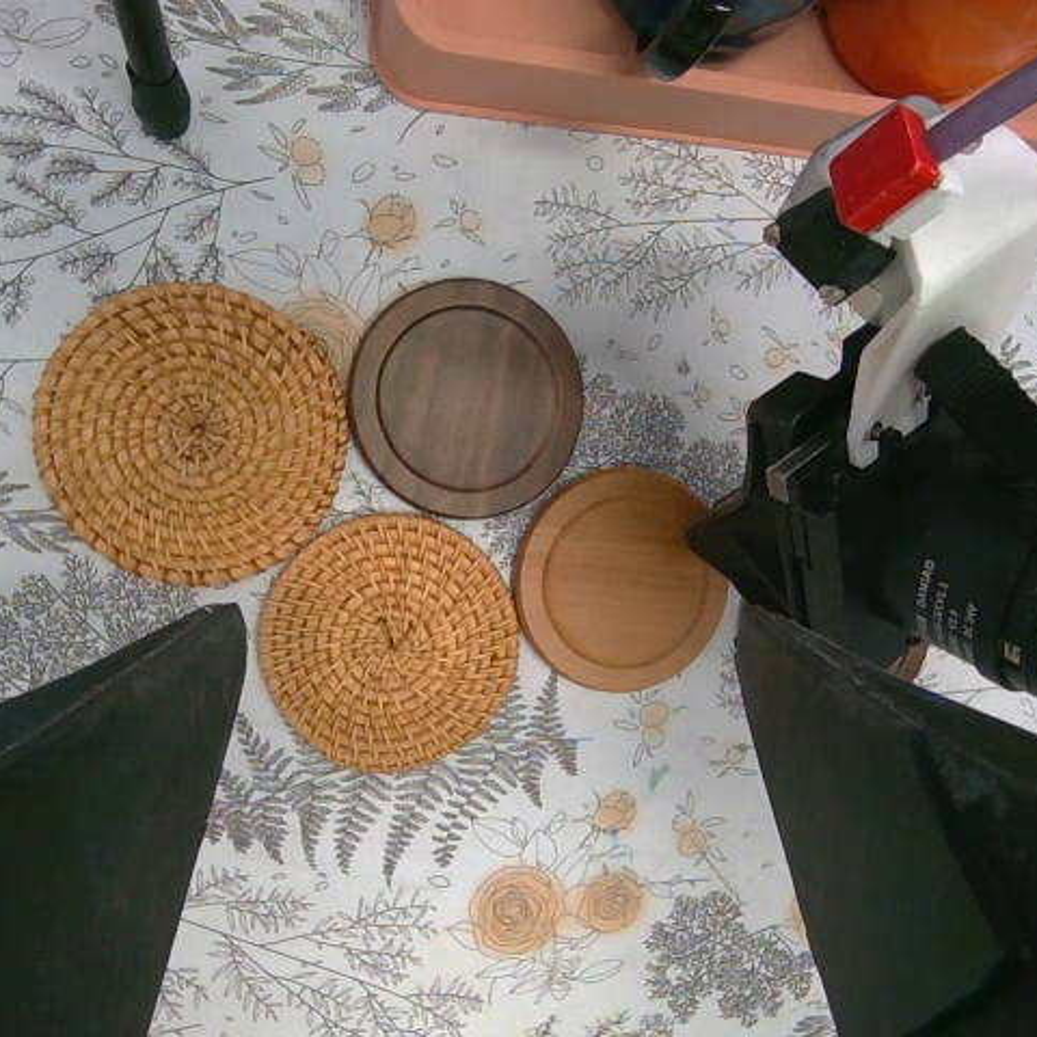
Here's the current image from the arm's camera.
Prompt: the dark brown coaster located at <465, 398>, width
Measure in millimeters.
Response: 88 millimeters.

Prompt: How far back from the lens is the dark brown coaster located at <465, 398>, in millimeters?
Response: 319 millimeters.

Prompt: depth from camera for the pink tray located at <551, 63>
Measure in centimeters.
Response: 28.5 centimeters.

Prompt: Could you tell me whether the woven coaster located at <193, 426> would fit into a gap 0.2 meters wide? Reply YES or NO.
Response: YES.

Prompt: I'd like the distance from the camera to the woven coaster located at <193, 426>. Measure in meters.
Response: 0.300 meters.

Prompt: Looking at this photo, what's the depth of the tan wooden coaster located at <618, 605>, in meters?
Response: 0.340 meters.

